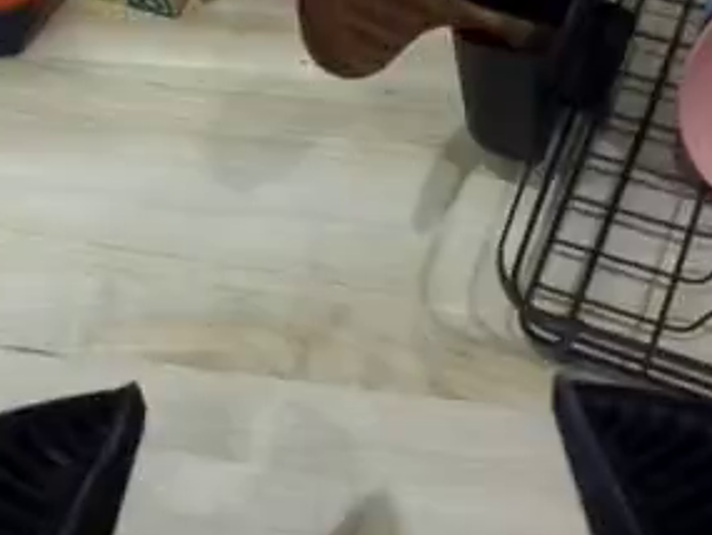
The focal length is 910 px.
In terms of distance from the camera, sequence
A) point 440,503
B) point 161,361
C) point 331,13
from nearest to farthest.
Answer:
point 331,13 < point 440,503 < point 161,361

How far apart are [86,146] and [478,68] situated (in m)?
0.247

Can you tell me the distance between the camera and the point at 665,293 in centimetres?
48.0

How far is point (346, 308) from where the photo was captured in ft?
1.605

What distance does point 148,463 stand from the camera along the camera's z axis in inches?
18.29

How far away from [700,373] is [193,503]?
264mm

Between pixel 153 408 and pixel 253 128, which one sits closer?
pixel 153 408

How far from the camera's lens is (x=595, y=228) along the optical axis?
0.497 meters

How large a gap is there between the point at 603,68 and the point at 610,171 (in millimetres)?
55

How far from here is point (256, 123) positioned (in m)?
0.535

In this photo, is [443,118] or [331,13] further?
[443,118]

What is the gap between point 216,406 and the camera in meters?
0.474

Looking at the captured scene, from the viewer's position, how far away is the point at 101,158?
1.750 ft

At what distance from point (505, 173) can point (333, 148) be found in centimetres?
9.8

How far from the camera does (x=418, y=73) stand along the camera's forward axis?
541 millimetres

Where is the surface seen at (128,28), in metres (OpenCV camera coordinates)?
(-0.140, -0.146, 0.566)

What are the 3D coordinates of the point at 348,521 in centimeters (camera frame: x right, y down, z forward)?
(-0.4, 12.6, 44.8)

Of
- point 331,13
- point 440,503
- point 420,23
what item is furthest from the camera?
point 440,503

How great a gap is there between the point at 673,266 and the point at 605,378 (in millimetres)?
73

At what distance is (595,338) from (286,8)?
0.271 meters

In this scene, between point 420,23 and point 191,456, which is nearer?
point 420,23

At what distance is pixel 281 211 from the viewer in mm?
513

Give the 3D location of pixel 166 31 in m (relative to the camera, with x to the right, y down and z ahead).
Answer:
(-0.116, -0.144, 0.564)
